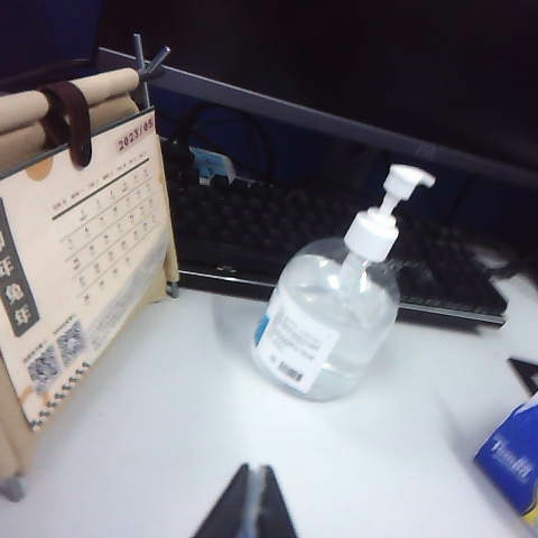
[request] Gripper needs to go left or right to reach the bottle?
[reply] From what I can see, right.
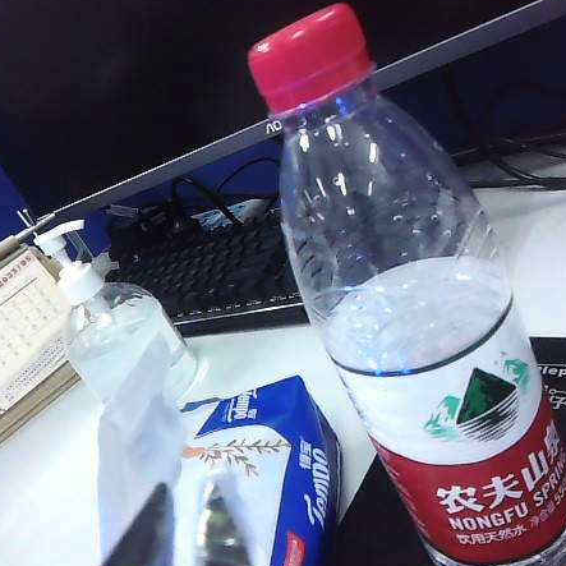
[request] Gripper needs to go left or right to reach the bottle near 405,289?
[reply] From what I can see, right.
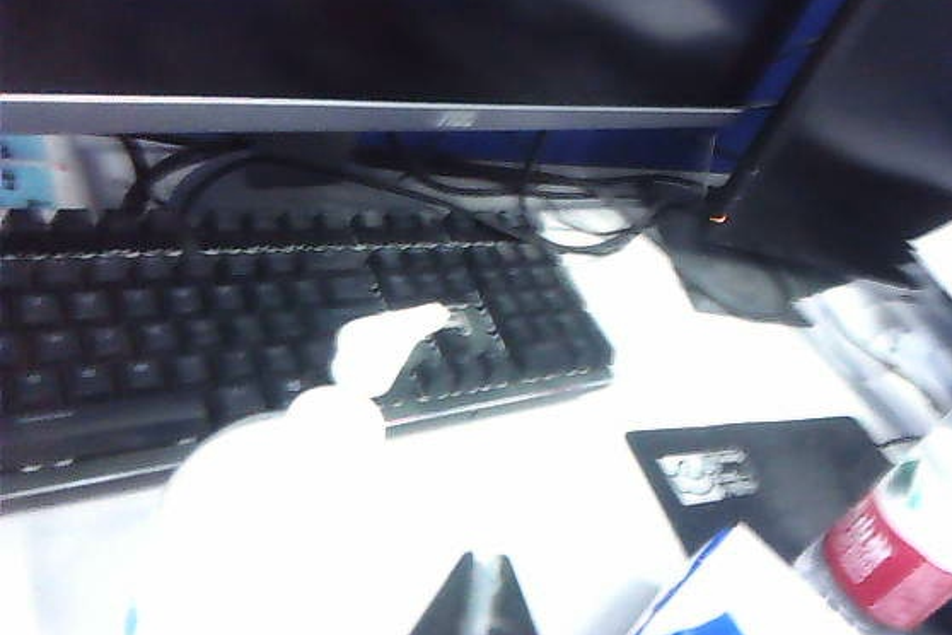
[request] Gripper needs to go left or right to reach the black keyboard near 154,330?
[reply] From what I can see, left.
